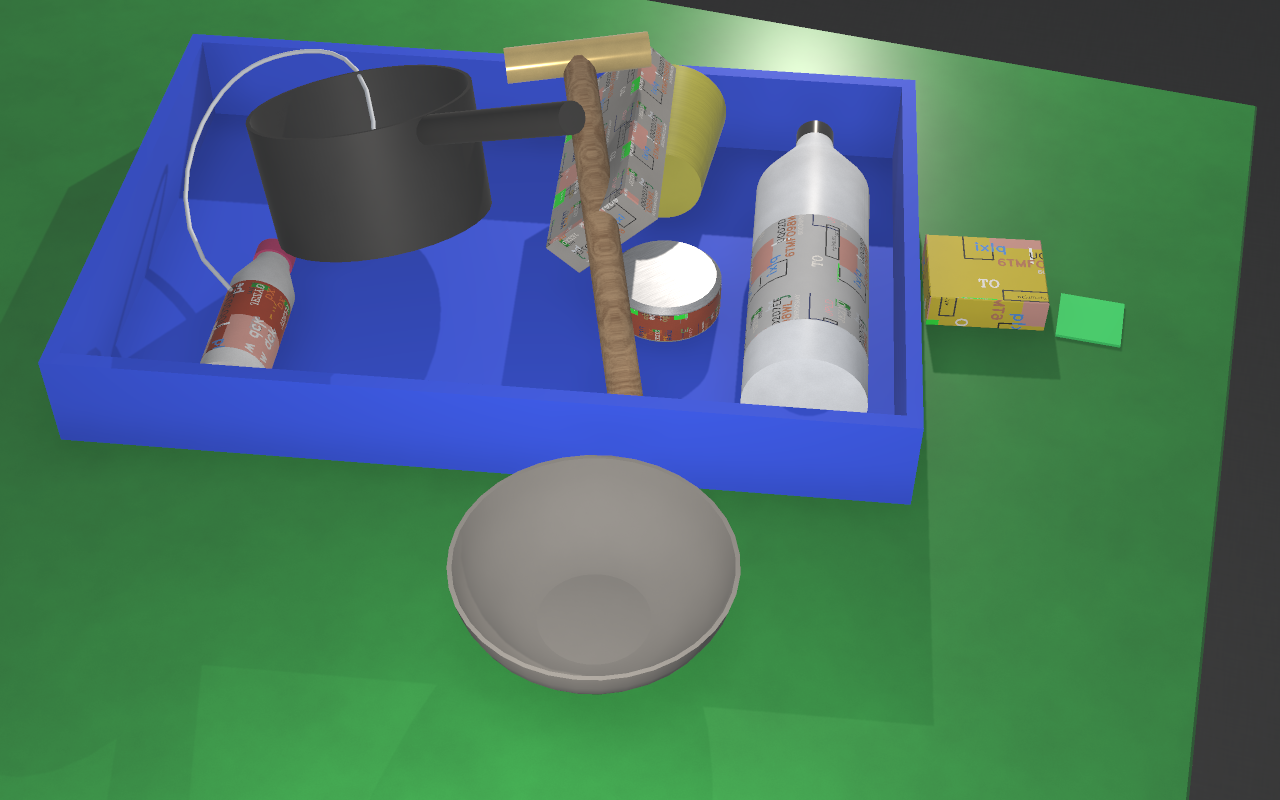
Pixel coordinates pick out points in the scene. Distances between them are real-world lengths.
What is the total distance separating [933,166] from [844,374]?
0.360 metres

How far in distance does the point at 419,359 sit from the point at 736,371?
23.5 centimetres

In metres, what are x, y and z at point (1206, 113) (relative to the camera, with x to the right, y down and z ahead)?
(0.493, -0.249, 1.606)

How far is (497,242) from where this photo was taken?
57.70 inches

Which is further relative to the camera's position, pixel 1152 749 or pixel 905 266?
pixel 905 266

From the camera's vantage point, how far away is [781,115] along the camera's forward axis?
1530 millimetres

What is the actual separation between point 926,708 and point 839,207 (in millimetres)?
399

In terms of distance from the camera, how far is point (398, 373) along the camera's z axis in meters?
1.358

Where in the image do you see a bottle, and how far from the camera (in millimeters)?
(809, 281), 1303 millimeters

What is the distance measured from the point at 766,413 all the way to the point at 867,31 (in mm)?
2103

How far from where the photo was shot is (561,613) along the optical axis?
1.199 m

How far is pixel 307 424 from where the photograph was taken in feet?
4.184

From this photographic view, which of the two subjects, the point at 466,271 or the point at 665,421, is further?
the point at 466,271

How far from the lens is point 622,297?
1.326 metres

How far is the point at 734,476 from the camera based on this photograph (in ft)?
4.175

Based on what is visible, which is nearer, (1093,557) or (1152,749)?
(1152,749)

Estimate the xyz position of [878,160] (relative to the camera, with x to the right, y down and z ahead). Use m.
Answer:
(0.200, -0.201, 1.548)

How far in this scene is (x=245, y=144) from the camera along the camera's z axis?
155.2cm
